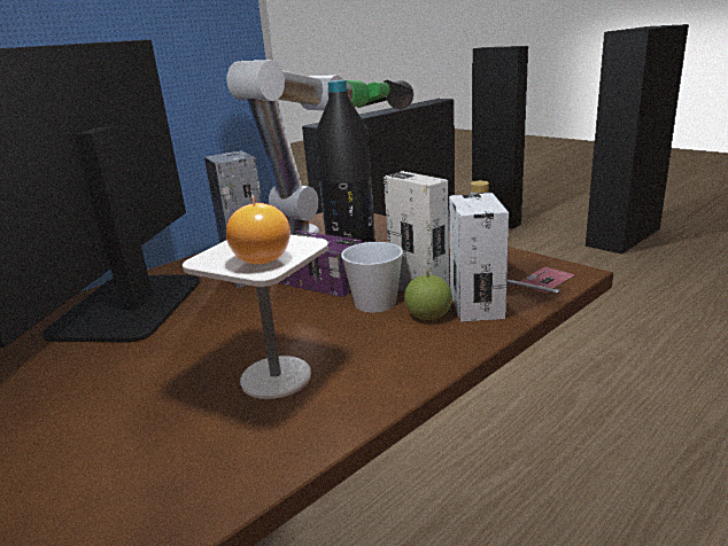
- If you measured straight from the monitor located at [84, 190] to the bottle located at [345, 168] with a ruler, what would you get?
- Approximately 38.5 cm.
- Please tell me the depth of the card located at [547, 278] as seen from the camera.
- Approximately 90.7 cm.
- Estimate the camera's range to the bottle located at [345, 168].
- Approximately 92.4 cm.
